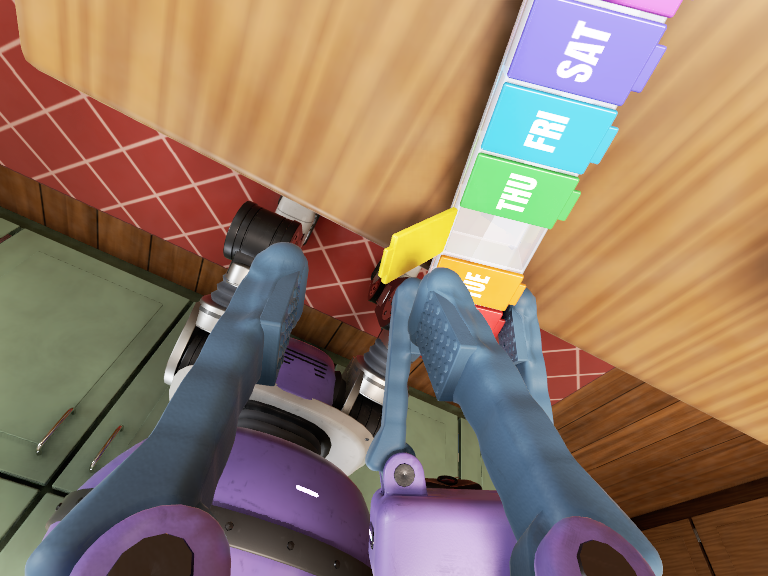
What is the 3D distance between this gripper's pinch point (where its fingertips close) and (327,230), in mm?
1010

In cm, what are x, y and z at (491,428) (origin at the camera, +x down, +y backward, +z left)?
(3.4, -9.3, -2.6)

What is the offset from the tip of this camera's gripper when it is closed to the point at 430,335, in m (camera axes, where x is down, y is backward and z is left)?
(0.013, 0.012, -0.023)

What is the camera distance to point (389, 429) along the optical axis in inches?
6.97

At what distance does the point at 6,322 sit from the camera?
3.176 ft

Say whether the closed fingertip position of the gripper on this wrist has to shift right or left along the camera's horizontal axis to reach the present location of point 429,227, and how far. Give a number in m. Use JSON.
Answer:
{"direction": "right", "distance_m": 0.027}

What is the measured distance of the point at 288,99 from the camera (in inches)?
6.84

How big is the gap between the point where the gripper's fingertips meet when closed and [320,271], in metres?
1.107

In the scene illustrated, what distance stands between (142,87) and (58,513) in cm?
47.2

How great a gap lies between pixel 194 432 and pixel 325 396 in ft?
2.250

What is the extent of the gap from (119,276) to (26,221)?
1.298 feet

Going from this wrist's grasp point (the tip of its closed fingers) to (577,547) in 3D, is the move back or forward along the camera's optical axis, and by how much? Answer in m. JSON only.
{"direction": "back", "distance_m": 0.075}

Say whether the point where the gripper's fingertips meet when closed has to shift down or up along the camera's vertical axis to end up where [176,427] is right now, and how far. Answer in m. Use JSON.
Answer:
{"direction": "down", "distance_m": 0.022}

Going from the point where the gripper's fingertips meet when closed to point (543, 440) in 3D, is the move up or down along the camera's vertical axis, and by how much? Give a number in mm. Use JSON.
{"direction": "down", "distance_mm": 31}

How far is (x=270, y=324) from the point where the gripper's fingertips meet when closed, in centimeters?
4.7

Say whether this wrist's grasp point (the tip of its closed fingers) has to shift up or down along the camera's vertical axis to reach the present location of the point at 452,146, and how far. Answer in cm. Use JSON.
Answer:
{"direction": "up", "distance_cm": 6.7}

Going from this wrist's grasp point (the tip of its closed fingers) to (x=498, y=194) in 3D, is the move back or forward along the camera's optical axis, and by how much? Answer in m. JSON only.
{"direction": "forward", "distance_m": 0.026}

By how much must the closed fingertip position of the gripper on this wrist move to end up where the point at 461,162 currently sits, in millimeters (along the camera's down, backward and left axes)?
(-61, -45, -45)

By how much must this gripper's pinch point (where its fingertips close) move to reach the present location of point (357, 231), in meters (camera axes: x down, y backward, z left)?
(-0.034, -0.080, 0.007)

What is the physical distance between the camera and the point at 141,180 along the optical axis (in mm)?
1100
